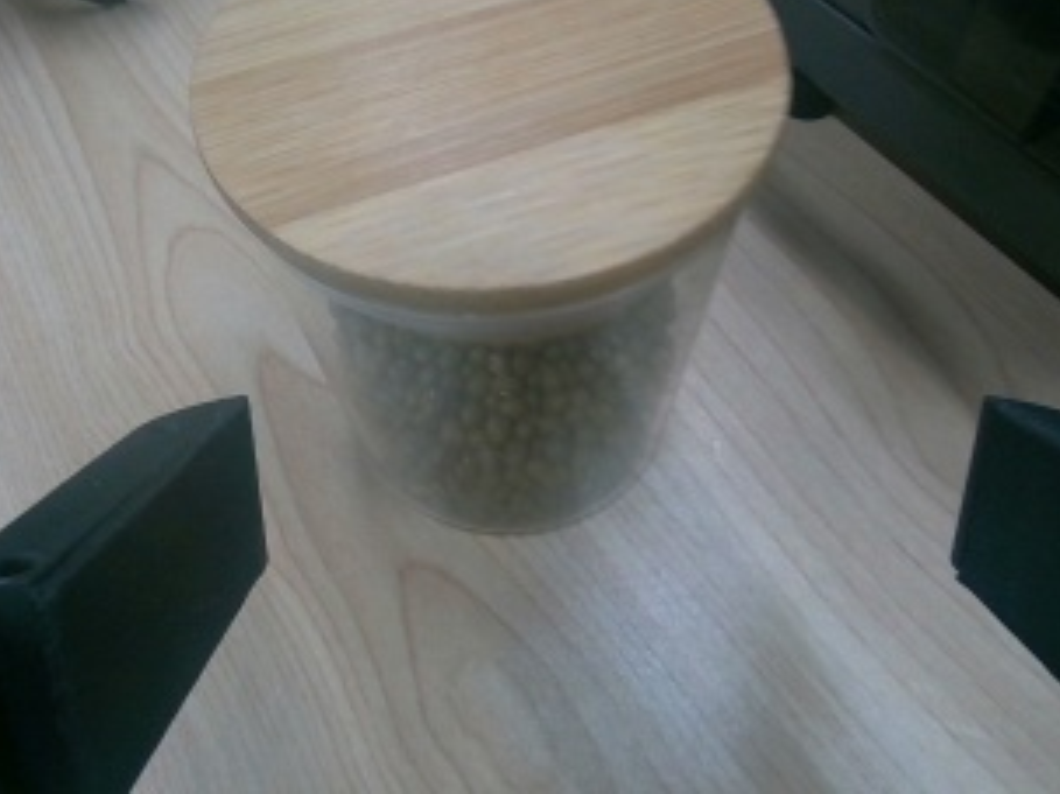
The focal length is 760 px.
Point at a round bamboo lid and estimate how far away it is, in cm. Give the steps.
Pixel: (488, 120)
Opposite edges: (197, 132), (774, 132)
Apparent span = 774 - 197 = 577 px
Physical span ≈ 5.8 cm
Depth = focal length × physical span / apparent span = 760 × 5.8 / 577 = 7.6 cm
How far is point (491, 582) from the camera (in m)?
0.125
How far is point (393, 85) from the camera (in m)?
0.079
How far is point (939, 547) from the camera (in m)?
0.126
